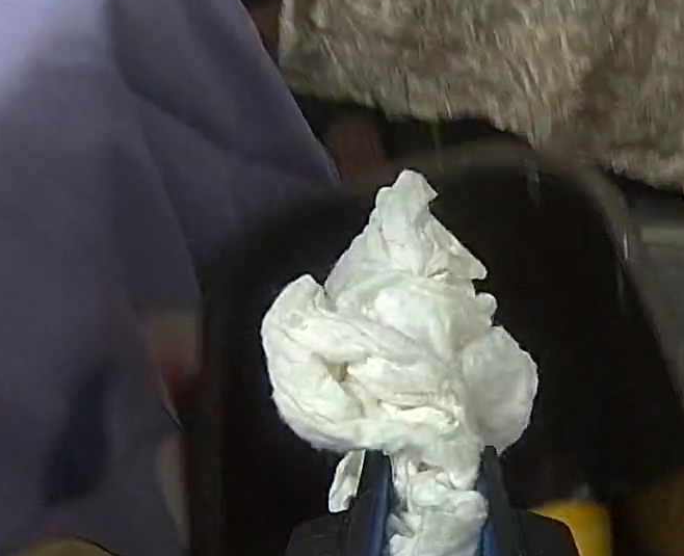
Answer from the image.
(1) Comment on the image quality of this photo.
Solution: The white wad is fairly clear, but the surroundings are dim and blurry.
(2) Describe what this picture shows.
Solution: A gripper holds a crumpled white tissue-like wad over a dark, open container, with purplish-grey fabric on the left and a fuzzy greyish-brown textile at the top right.
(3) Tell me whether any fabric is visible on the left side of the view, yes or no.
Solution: Yes, there is.
(4) From where this photo was taken, how far away is the surface at column 160, row 398?
Solution: approx. 25.5 cm
